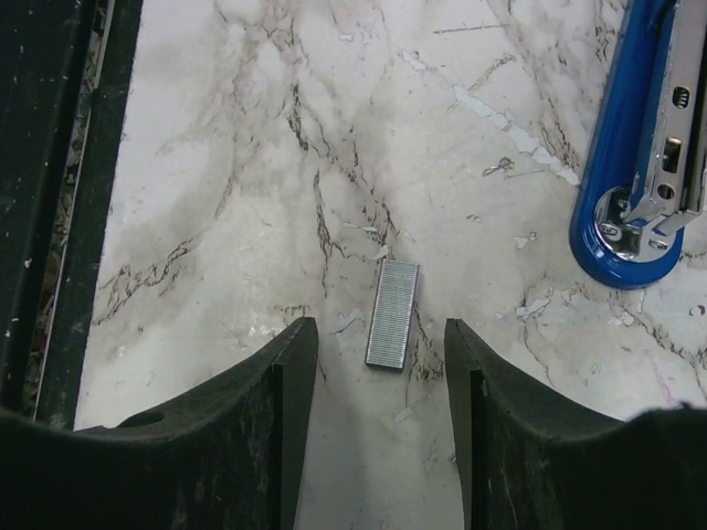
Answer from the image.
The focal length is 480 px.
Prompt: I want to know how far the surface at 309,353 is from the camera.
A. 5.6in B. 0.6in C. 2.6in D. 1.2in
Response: A

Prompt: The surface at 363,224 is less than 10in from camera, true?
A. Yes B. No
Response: A

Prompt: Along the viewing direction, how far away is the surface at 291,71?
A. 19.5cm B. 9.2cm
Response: A

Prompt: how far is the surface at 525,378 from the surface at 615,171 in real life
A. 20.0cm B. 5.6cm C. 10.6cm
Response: C

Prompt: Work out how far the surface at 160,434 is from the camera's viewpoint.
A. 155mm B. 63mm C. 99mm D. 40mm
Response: B

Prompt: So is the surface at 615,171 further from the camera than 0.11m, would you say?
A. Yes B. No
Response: A

